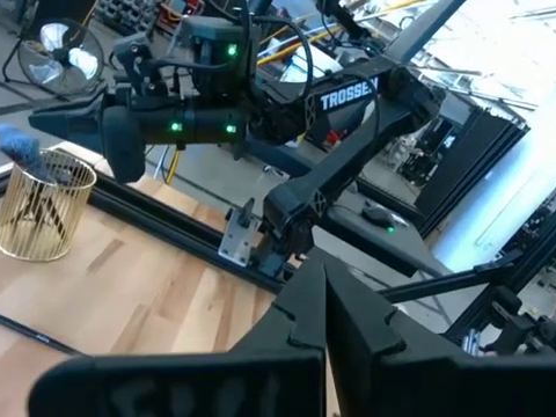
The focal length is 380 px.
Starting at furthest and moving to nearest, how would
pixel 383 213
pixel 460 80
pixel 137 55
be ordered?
pixel 460 80
pixel 383 213
pixel 137 55

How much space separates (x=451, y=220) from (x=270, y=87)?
4.010 metres

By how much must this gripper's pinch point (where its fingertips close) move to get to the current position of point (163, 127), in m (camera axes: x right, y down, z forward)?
(-0.131, -0.102, 0.279)

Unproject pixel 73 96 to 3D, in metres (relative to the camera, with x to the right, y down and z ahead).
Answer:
(-1.494, -0.817, 2.795)

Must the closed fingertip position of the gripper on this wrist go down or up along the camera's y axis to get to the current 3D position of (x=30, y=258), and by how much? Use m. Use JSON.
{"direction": "down", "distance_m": 0.036}

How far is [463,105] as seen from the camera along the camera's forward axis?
13.131 ft

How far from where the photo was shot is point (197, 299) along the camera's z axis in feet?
1.656

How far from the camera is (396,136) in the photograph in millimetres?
576

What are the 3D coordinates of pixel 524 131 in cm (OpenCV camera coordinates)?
(237.1, -74.1, 349.9)

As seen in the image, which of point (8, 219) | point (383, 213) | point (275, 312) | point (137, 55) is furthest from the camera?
point (383, 213)

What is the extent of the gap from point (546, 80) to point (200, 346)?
450.8cm

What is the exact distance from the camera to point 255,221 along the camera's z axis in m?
0.706

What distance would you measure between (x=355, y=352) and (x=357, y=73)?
51.0 centimetres

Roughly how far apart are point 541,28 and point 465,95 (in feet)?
2.904

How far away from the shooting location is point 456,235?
3.895 m

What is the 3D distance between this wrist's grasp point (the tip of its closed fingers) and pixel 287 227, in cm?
45.5

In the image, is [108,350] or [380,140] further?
[380,140]

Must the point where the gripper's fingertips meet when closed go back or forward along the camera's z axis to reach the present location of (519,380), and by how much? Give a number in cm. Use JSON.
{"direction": "back", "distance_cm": 7.3}

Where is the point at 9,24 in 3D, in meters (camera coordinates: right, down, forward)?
(-2.313, -1.584, 3.317)

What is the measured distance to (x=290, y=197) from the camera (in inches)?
22.45

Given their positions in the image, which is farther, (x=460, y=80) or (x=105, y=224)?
(x=460, y=80)

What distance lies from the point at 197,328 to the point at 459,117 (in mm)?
4314

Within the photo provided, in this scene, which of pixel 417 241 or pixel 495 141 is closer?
pixel 417 241

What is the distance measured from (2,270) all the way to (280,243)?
0.343m

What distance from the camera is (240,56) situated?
383 millimetres

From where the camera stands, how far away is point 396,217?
1.176 meters

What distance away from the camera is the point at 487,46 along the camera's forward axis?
3.804 m
